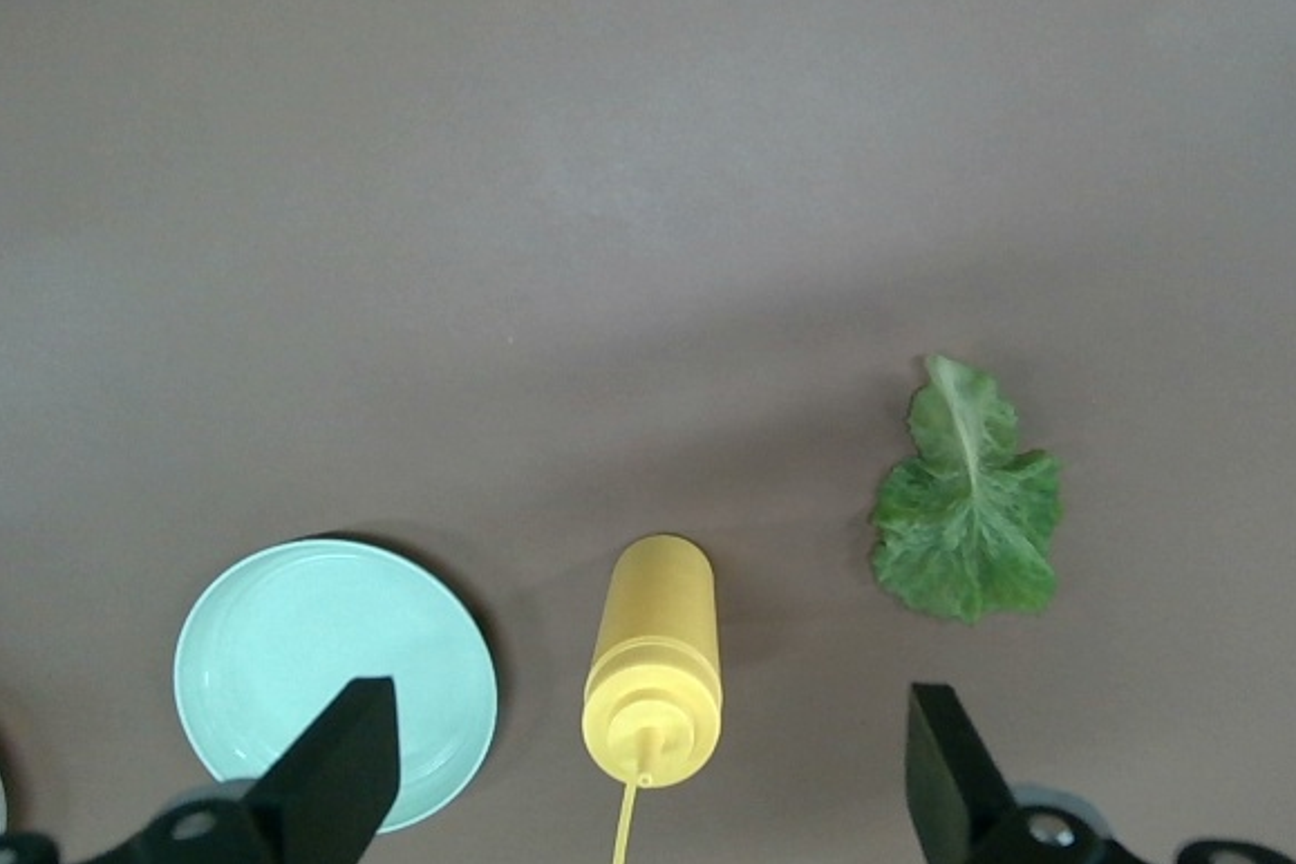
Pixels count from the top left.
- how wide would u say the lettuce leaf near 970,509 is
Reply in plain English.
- Width-wise, the lettuce leaf near 970,509 comes in at 107 millimeters.
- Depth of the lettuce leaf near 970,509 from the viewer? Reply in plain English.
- Measured from the camera, the lettuce leaf near 970,509 is 517 millimeters away.
